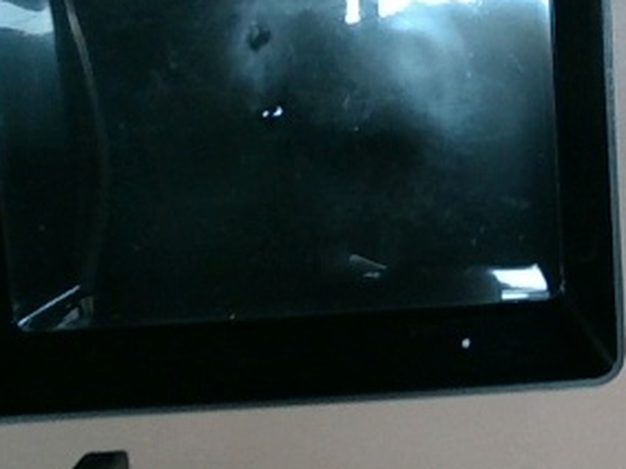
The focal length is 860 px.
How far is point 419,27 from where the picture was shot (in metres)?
0.441

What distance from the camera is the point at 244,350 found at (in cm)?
45.1

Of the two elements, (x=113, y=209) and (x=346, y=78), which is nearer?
(x=346, y=78)

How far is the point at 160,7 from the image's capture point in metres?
0.459

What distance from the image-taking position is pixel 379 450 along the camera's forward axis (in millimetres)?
493

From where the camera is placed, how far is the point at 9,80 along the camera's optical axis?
0.480m

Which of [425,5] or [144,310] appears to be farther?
[144,310]

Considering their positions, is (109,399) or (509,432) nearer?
(109,399)

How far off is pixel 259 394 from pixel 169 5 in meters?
0.208

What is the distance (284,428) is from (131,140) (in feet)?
0.590

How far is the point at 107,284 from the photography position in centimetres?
49.6

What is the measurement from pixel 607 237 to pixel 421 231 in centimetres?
11.7

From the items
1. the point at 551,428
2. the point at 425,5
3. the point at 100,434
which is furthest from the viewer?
the point at 100,434

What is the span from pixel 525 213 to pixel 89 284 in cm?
24.2

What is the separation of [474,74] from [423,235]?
9.2 cm

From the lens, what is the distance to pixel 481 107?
445 mm

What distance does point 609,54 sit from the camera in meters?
0.351

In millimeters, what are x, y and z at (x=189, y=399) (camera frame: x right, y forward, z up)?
(-54, 407, -73)

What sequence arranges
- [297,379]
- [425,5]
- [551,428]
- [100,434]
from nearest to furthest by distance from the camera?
[297,379], [425,5], [551,428], [100,434]

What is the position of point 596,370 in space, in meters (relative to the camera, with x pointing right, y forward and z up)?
(0.126, 0.373, -0.061)

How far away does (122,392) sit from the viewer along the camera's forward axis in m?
0.422

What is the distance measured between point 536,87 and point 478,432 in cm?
19.5

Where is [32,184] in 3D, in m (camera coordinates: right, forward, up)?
(-0.150, 0.490, 0.028)
